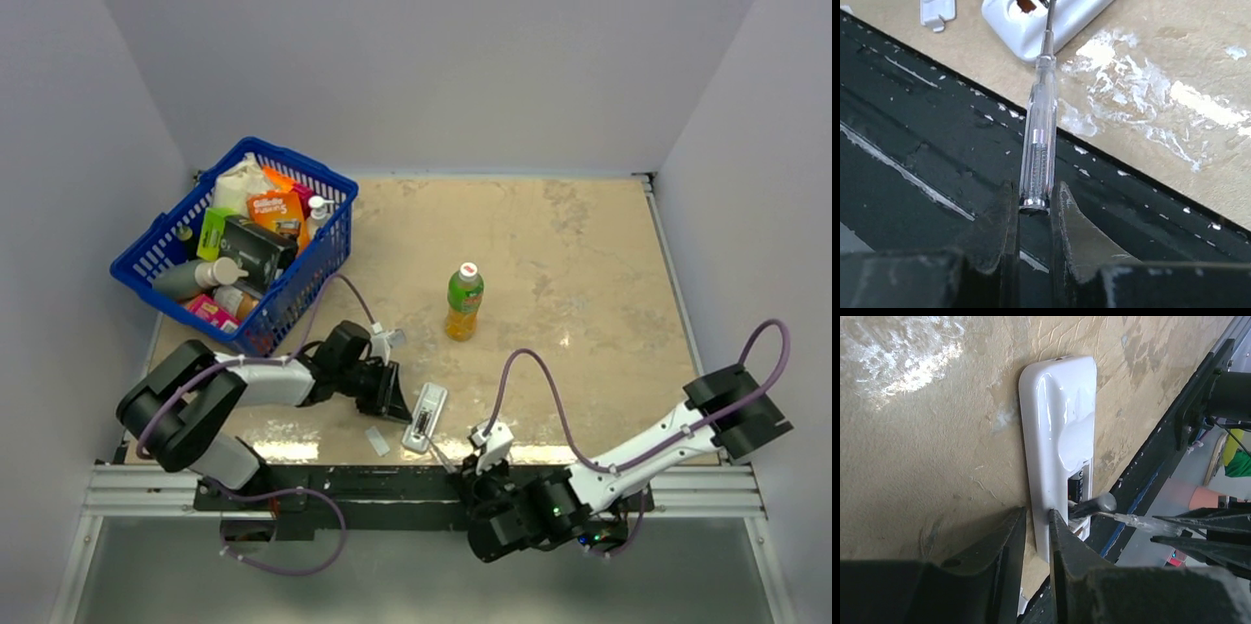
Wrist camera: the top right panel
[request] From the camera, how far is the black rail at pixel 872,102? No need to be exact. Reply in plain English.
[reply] About 0.23m from the camera.
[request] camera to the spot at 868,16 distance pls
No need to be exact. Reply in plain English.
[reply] I'd say 0.24m.
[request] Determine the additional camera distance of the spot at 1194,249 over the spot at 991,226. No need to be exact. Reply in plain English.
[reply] Roughly 0.07m farther from the camera.
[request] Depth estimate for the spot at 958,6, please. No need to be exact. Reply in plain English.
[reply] About 0.22m from the camera.
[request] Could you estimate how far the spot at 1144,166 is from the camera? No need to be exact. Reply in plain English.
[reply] Estimated at 0.18m.
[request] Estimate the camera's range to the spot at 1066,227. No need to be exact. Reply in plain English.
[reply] I'd say 0.10m.
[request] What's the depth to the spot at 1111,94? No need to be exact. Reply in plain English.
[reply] Depth: 0.19m.
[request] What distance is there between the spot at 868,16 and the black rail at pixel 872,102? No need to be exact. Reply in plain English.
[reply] ~0.06m
